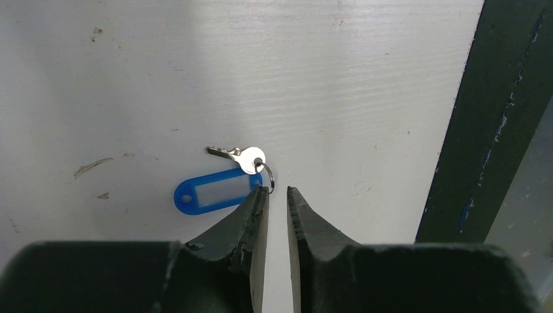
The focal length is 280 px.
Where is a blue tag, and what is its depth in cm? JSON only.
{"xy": [210, 192], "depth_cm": 15.7}
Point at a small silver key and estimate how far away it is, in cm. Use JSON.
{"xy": [244, 156], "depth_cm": 15.5}
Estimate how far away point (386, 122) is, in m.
0.188
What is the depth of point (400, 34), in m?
0.161
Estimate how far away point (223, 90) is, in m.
0.135
